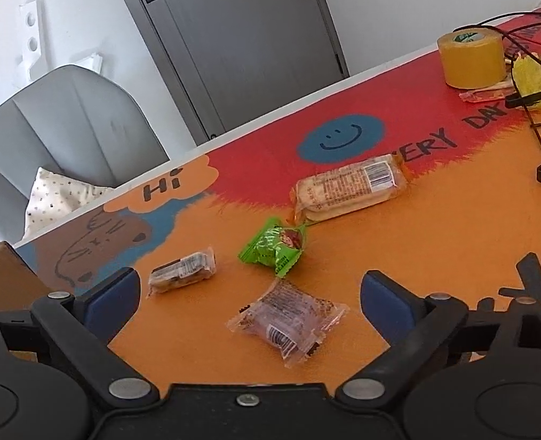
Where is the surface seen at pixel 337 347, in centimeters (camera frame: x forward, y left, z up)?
(23.3, -4.1, -7.8)

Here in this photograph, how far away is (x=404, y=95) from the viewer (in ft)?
1.418

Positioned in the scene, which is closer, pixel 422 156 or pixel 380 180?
pixel 380 180

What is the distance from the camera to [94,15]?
1499 millimetres

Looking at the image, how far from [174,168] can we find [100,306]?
0.405 m

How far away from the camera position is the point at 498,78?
369mm

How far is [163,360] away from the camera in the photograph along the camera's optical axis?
10.53 inches

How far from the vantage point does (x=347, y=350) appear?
228 mm

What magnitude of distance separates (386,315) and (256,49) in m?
1.874

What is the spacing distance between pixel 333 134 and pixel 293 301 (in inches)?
9.24

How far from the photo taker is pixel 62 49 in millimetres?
1538

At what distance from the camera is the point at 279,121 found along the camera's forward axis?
491 millimetres

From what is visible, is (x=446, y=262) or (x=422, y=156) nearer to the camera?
(x=446, y=262)

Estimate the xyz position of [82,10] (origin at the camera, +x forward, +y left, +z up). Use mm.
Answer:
(1471, 841, 925)

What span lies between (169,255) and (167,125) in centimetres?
166.7

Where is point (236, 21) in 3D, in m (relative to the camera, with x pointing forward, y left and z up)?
(1.685, 0.153, 0.918)

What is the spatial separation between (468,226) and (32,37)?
185.5 centimetres

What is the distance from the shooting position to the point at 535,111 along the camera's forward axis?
318 mm

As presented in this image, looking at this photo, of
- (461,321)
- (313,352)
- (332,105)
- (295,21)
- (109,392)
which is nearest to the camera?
(109,392)

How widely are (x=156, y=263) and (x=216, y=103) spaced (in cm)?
165.2

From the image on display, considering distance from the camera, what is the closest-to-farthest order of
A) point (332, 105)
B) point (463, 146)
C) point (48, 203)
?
point (463, 146) < point (332, 105) < point (48, 203)

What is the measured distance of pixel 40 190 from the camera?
2.563 feet

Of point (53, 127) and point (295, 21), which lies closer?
point (53, 127)
